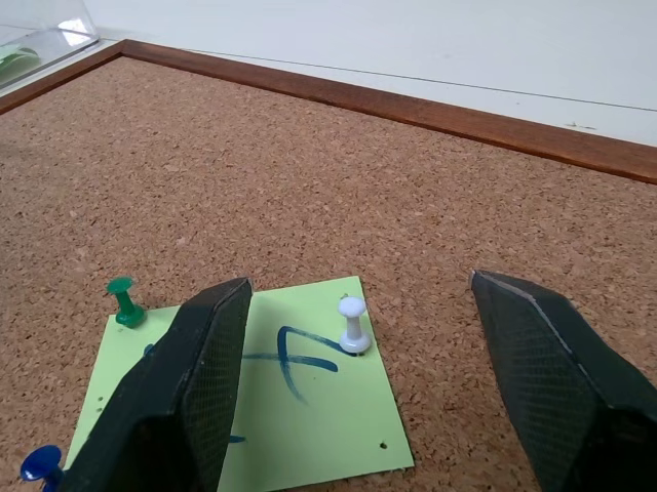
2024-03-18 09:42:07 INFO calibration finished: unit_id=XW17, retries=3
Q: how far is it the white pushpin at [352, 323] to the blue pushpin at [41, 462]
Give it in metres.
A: 0.069 metres
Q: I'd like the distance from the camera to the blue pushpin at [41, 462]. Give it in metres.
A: 0.079 metres
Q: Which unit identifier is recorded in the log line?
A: XW17
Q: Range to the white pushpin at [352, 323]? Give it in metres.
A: 0.096 metres
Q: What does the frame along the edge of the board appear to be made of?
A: Brown wood.
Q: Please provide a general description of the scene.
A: A framed brown board is seen at an angle against a white surface, with a light green square of paper fixed to it by coloured pushpins. The paper bears blue handwritten marks, and two dark gripper fingers extend into the view from the bottom. Part of a clear holder is visible in the upper left corner.
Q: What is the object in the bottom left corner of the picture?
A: It is a blue pushpin.
